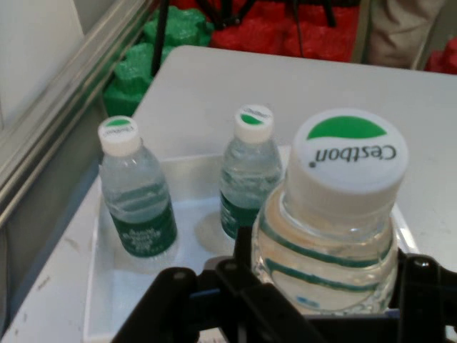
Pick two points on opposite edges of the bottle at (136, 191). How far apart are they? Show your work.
True size ≈ 5.5 cm
Edges: (106, 202), (165, 182)
Size in the image = √((165 - 106)² + (202 - 182)²) = 62 px
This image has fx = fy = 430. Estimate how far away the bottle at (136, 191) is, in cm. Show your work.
Depth = focal length × true size / size in the image = 430 × 5.5 / 62 = 38.1 cm
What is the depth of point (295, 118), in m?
0.632
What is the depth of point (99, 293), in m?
0.402
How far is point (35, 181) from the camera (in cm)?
64.6
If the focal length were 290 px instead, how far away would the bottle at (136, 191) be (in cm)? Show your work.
Depth = focal length × true size / size in the image = 290 × 5.5 / 62 = 25.7 cm
